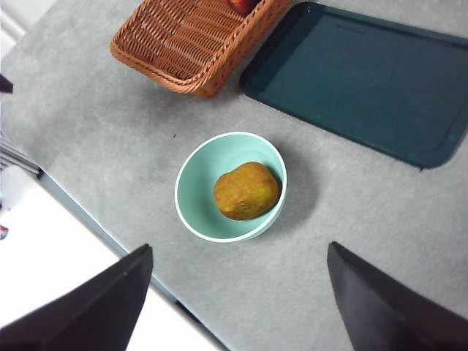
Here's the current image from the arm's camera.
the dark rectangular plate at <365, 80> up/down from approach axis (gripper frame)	3 cm up
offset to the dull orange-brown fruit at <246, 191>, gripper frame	1 cm right, 6 cm down and 20 cm forward
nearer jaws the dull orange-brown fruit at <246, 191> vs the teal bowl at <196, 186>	the dull orange-brown fruit
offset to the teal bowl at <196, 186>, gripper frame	5 cm left, 7 cm down and 24 cm forward
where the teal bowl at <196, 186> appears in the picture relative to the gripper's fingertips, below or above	above
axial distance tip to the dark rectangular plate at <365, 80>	30 cm
